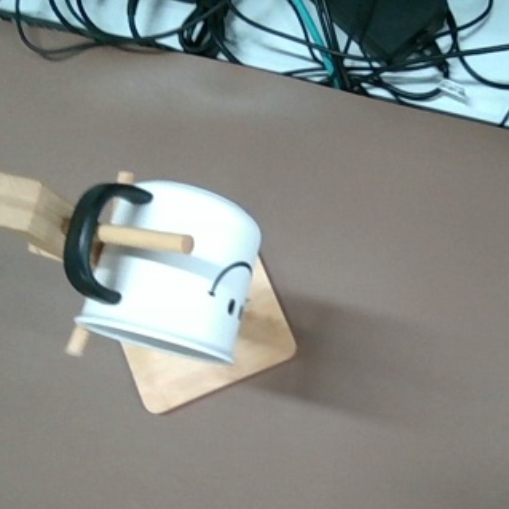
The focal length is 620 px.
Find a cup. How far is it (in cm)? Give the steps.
Pixel: (155, 299)
Edge pixels: (65, 244), (249, 283)
Size in the image = √((249 - 65)² + (283 - 244)²) = 188 px
True size ≈ 10.4 cm
Distance = focal length × true size / size in the image = 620 × 10.4 / 188 = 34.3 cm
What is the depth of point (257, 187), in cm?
63.6
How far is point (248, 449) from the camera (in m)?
0.601
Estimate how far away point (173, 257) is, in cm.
32.9
